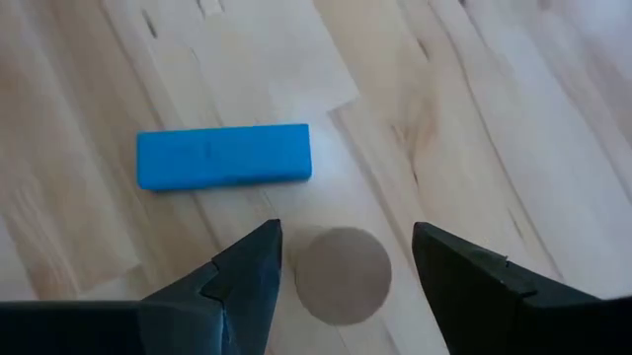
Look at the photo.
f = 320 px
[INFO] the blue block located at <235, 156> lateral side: left
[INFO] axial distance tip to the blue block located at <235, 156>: 4 cm
